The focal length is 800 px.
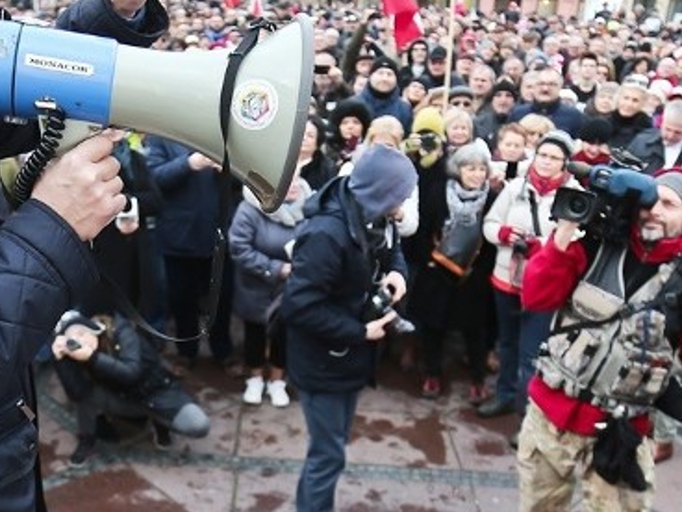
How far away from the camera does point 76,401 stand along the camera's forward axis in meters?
4.50

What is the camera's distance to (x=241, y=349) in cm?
614

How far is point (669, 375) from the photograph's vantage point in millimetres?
3069

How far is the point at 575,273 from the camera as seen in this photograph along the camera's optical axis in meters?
3.23

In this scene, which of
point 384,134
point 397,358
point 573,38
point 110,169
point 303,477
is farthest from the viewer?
point 573,38

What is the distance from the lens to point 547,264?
325 centimetres

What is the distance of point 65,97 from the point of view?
1330 millimetres

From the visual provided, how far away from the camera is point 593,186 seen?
2.91 m

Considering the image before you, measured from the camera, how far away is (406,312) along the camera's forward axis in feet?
19.1

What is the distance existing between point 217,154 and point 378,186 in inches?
81.7

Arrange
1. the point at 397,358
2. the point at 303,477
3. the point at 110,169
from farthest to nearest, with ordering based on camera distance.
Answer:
the point at 397,358 → the point at 303,477 → the point at 110,169

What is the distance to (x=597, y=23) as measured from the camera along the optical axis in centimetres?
1927

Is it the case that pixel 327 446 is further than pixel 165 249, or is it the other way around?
pixel 165 249

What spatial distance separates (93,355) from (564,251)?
2588 millimetres

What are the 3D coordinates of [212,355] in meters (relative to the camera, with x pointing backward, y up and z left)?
(-5.92, -0.75, 0.98)

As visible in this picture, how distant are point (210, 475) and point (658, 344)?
251 centimetres

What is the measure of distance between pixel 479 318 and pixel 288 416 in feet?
5.10

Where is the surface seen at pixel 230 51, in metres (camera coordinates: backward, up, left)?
(-1.45, 0.37, 0.20)

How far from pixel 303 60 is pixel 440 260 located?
13.9 ft

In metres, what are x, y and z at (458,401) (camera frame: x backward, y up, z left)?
(-5.63, -1.02, -0.80)

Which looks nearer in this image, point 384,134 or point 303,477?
point 303,477

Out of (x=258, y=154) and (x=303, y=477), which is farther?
(x=303, y=477)

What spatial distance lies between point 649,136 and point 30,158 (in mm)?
6186
